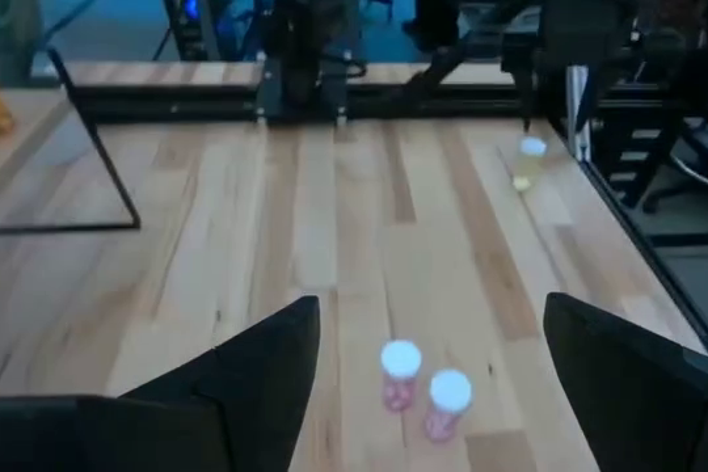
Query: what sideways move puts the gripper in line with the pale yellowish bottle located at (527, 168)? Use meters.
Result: 0.14 m right
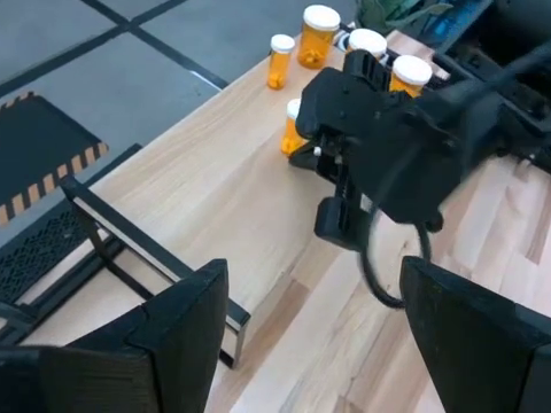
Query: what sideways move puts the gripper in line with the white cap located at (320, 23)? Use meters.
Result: 0.04 m right
